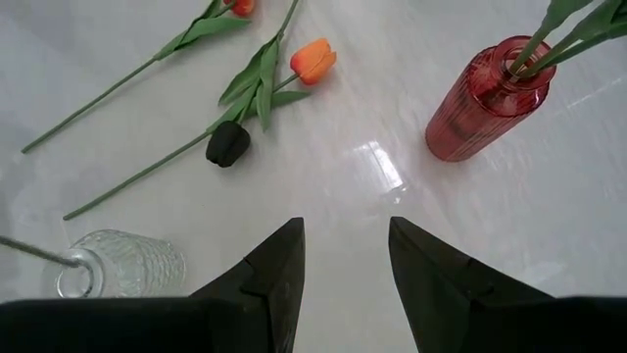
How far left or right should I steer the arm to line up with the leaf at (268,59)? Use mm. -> 61 mm to the left
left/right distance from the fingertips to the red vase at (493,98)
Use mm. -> 101 mm to the right
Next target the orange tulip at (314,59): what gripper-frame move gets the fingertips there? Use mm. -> 14 mm to the left / 56 mm up / 231 mm forward
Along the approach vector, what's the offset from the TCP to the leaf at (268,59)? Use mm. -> 249 mm
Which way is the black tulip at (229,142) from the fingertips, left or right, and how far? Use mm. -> 92 mm to the left
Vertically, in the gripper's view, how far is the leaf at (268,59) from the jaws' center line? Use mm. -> 56 mm up
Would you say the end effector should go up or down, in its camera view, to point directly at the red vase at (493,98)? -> up
